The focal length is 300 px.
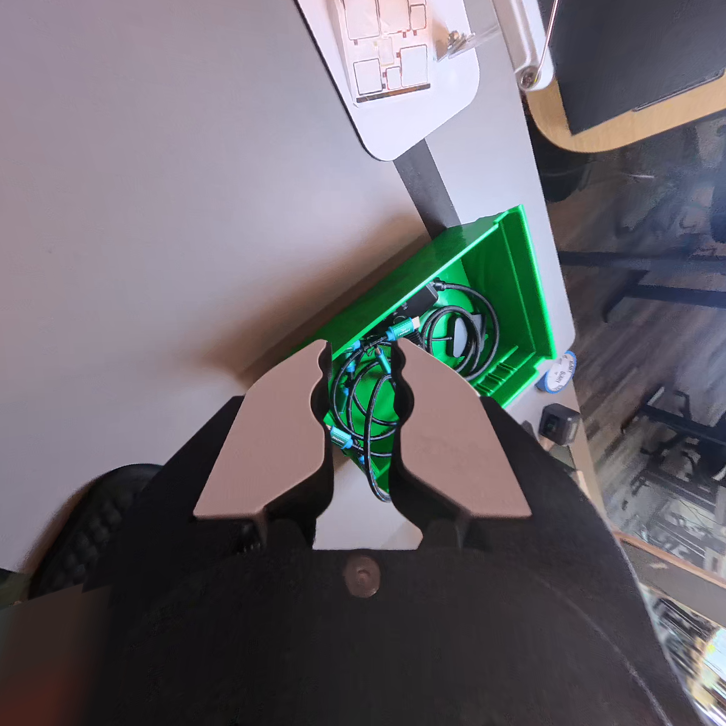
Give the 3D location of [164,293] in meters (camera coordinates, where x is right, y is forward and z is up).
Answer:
(-0.182, 0.280, 0.063)

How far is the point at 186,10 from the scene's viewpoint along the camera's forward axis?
0.230 meters

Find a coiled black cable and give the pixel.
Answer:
(496, 324)

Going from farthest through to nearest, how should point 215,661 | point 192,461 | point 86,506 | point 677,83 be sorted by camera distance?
point 86,506, point 677,83, point 192,461, point 215,661

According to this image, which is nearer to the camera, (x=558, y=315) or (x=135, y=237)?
(x=135, y=237)

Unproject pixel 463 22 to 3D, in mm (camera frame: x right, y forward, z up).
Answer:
(104, 315, 352)

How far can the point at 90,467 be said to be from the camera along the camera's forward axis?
297 mm

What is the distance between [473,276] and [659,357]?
3097 mm

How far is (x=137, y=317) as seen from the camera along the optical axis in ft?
0.907

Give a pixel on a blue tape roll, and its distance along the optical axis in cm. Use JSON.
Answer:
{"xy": [557, 372], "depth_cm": 64.9}

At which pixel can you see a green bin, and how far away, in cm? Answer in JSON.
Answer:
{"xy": [507, 274], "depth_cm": 36.8}

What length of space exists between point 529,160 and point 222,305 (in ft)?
1.443

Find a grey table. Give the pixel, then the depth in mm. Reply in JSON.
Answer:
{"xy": [156, 196], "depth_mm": 256}

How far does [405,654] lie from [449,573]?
13 mm

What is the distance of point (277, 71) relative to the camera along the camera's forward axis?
265mm

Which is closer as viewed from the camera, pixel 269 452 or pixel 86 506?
pixel 269 452

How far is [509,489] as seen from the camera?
6.7 centimetres

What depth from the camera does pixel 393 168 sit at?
1.101 feet

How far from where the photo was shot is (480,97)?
354mm

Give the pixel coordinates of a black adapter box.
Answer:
(422, 298)

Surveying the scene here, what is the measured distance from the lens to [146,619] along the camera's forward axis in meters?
0.045

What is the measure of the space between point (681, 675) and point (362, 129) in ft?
21.750
